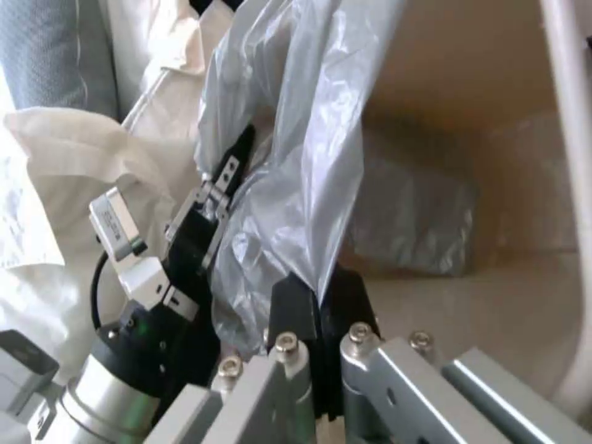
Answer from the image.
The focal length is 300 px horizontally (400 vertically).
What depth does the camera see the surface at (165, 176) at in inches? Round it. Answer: 20 inches.
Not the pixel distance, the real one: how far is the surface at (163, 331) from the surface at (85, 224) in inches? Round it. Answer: 10 inches.
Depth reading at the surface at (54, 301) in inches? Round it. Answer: 15 inches.
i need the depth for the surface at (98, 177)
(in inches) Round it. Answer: 15 inches.
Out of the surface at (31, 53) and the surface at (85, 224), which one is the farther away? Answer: The surface at (31, 53).
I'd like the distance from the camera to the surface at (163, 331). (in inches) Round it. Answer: 10 inches.
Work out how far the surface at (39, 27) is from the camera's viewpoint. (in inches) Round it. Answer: 21 inches.
